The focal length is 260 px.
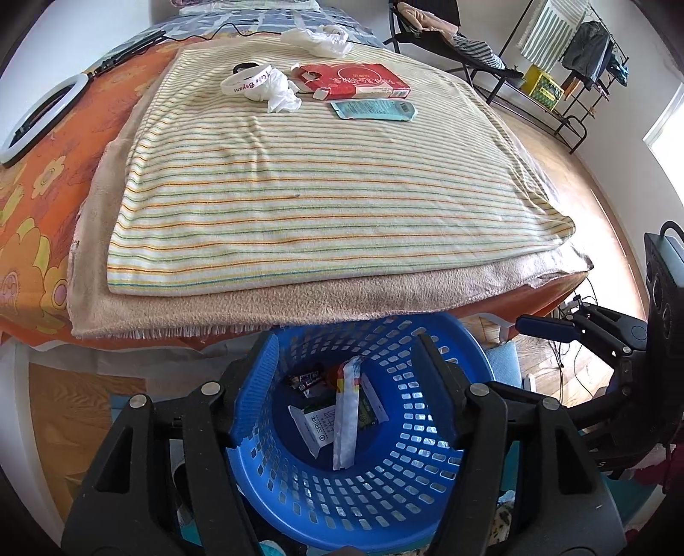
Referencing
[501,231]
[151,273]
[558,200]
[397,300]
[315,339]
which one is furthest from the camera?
[558,200]

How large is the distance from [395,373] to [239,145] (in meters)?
0.354

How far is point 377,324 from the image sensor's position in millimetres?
284

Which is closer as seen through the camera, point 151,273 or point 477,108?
point 151,273

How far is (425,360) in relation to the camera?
9.8cm

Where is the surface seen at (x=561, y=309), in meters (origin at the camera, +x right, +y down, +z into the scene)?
(0.663, 0.121, 0.591)

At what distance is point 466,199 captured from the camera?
23.7 centimetres

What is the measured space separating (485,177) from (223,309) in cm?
29.8

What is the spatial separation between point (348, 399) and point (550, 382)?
63.1cm

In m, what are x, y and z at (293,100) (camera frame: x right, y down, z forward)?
(-0.051, -0.173, 0.226)

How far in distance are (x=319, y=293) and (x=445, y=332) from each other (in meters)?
0.151

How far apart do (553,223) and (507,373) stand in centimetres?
38.9

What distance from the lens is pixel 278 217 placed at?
0.568 feet

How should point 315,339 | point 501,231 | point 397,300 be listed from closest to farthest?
point 397,300 < point 501,231 < point 315,339

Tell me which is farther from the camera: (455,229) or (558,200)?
(558,200)

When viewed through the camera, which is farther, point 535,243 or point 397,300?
point 535,243

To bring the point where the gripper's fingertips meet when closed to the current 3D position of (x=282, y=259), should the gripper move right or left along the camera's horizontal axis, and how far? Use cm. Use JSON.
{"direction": "left", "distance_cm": 3.6}

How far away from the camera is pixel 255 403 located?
0.275ft

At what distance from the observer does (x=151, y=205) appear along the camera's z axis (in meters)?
0.147

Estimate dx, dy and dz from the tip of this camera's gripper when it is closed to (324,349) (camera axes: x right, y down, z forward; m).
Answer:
(-0.026, 0.080, 0.239)

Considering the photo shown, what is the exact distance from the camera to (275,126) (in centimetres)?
21.2

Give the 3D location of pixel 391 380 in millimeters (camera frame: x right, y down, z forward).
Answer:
(76, 173, 384)

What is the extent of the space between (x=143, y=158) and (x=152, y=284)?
12.2cm

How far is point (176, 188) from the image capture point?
0.520 feet

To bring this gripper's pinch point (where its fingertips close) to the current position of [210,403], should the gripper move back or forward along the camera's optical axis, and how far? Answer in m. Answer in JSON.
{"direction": "back", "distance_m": 0.064}

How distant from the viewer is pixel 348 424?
1.153 feet

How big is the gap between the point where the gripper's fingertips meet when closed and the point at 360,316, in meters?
0.037
